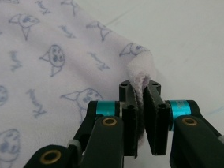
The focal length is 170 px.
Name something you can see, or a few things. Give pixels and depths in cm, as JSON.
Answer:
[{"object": "towel", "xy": [32, 65], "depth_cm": 16.3}]

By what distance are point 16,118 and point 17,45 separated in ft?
0.268

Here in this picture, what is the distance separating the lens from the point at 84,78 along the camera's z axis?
0.481 feet

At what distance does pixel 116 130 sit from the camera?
0.066m

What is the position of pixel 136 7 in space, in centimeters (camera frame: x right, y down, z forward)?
(2.8, -8.7, 19.5)

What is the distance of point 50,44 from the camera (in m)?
0.168

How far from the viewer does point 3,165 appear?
0.335 feet

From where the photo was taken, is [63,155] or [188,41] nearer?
[63,155]

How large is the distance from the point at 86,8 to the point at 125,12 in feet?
0.152

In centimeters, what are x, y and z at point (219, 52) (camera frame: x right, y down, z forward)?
(10.0, -2.9, 15.4)

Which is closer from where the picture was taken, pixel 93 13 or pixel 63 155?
pixel 63 155

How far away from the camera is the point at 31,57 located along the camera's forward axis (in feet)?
0.549

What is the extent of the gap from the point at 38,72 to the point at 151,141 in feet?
0.391

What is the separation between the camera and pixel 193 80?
0.142 meters

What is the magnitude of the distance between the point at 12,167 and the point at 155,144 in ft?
0.275

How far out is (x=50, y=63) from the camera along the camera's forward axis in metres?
0.161

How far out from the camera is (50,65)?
0.161 meters

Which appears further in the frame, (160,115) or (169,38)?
(169,38)
